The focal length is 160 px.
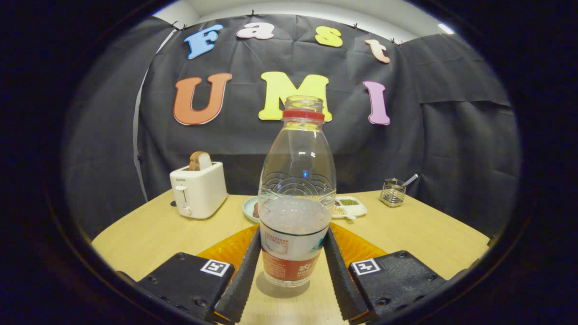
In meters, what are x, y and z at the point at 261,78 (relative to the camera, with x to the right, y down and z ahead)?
(-0.131, -0.464, 0.647)

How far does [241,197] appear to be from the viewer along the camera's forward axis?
601mm

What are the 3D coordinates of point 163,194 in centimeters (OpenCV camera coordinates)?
(-57.3, 16.5, 53.2)

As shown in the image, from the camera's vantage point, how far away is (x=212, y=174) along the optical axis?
1.504ft

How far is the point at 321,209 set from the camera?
0.346 ft

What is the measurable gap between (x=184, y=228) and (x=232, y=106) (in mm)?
586

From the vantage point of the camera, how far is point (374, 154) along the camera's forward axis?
761 millimetres

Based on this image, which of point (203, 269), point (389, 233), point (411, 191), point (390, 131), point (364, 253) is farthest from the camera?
point (411, 191)

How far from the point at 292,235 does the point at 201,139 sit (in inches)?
26.63

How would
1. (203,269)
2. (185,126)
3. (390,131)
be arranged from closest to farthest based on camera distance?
(203,269) → (185,126) → (390,131)

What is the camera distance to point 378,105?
2.409ft

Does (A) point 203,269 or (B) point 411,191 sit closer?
(A) point 203,269

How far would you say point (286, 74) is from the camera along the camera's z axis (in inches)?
26.19

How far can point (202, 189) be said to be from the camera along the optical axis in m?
0.40

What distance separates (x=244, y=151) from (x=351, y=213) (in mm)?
501

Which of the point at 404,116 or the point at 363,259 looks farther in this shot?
the point at 404,116

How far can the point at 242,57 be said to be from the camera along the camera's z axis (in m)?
0.62

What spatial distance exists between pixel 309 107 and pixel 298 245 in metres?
0.12

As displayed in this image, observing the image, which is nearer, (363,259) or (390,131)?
(363,259)

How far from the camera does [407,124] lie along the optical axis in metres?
0.78

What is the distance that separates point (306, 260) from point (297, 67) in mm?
870

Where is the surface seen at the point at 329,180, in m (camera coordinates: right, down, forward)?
(0.029, 0.014, 0.109)

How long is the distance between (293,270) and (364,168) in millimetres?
761
